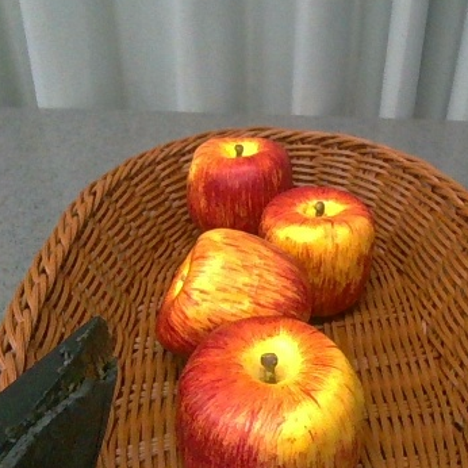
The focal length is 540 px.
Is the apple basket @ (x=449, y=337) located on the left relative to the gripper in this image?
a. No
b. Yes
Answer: a
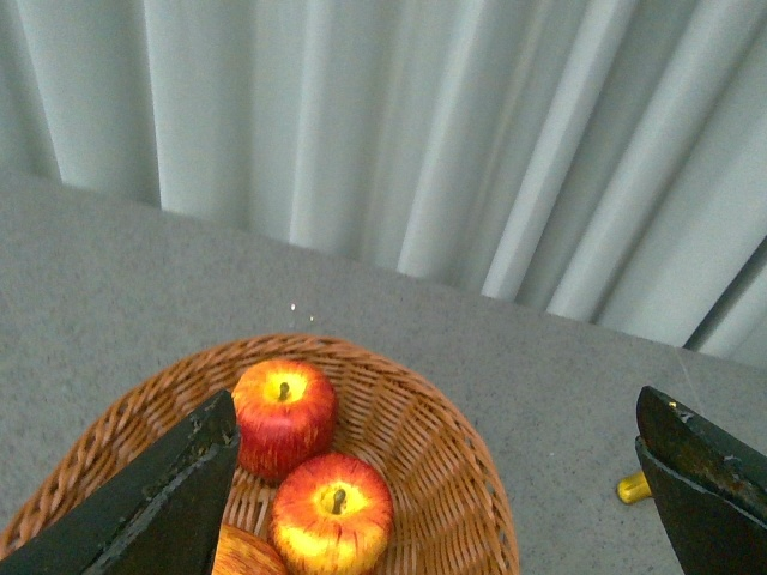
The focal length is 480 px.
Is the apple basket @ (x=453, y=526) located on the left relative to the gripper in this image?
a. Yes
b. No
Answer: b
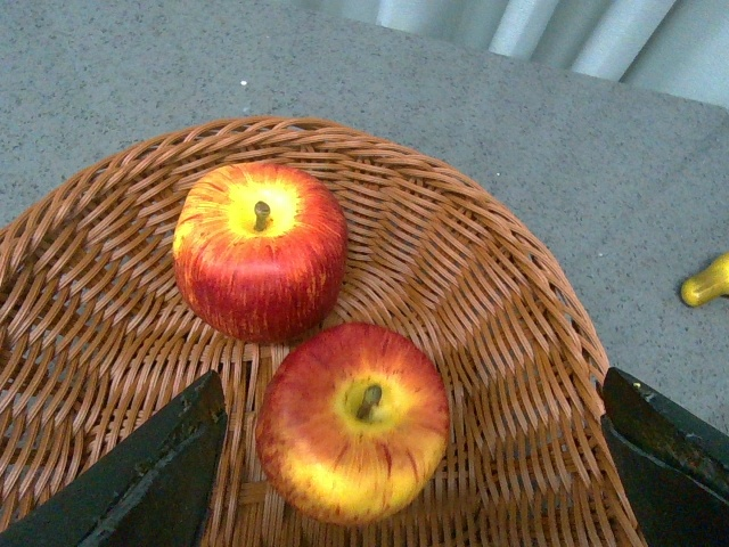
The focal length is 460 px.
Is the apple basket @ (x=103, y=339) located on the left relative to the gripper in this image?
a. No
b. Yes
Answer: b
